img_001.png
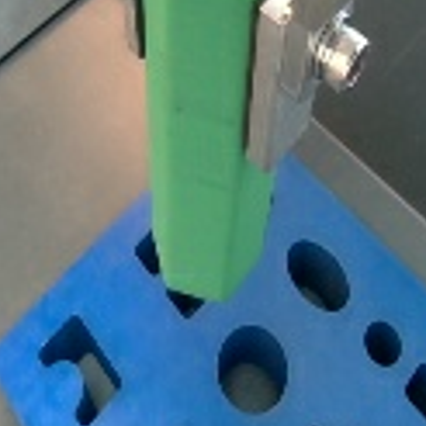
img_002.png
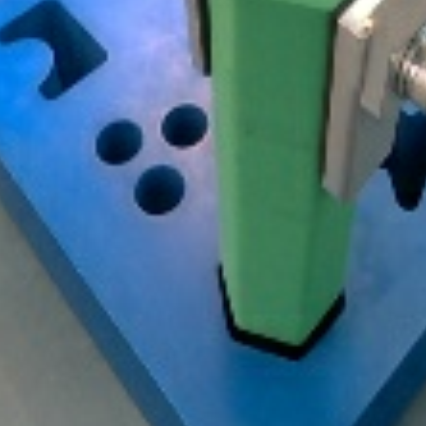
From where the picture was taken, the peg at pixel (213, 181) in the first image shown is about 149 millimetres away.
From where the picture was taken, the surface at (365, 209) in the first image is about 452 millimetres away.
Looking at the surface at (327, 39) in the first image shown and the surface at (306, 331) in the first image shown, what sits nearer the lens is the surface at (327, 39) in the first image shown.
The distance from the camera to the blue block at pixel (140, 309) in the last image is 205 millimetres.
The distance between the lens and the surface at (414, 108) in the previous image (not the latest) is 405 millimetres.
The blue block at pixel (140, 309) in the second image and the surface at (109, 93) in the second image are 85 millimetres apart.
